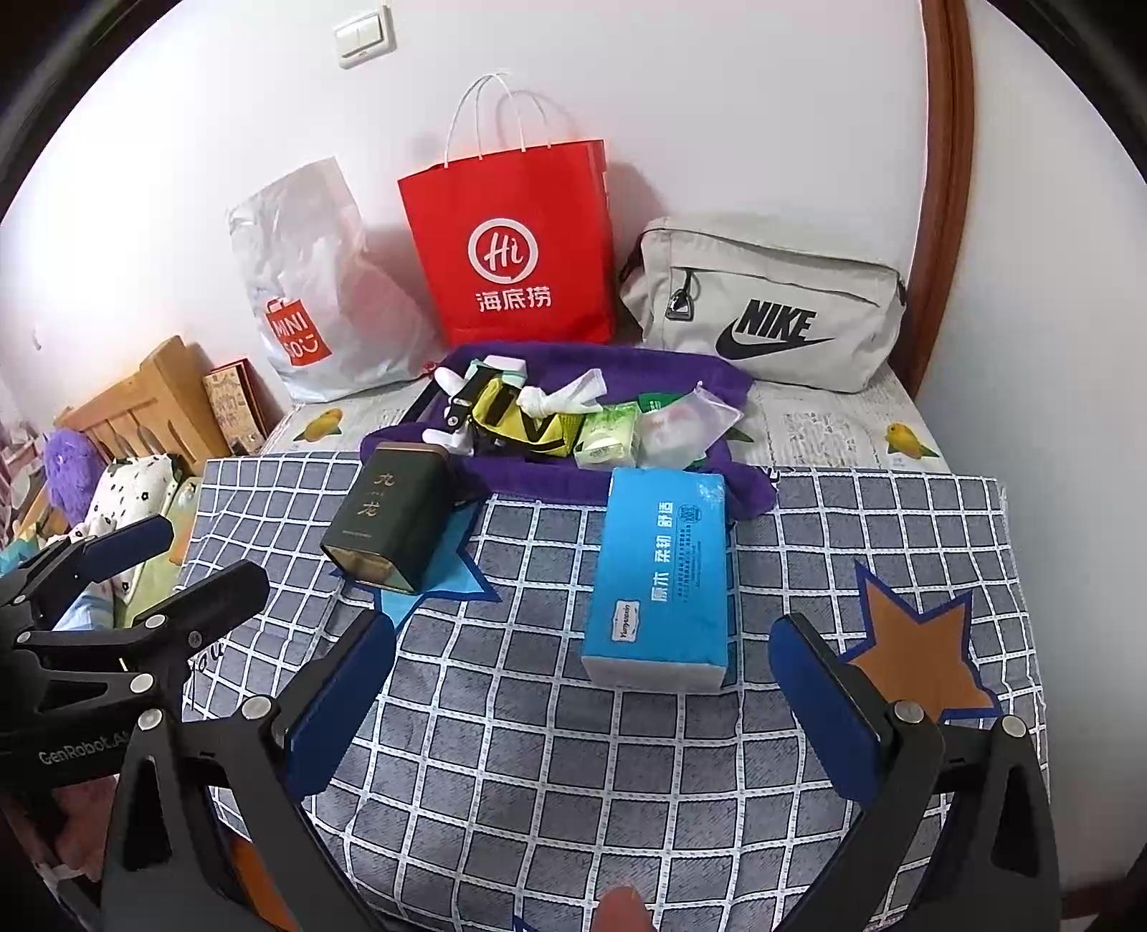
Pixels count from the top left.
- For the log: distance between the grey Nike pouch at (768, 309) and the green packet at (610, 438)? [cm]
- about 24.6 centimeters
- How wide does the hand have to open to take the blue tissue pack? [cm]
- about 8.7 centimeters
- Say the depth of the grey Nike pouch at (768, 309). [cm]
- about 44.0 centimeters
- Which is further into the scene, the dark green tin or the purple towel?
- the purple towel
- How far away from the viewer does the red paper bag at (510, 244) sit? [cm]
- about 45.2 centimeters
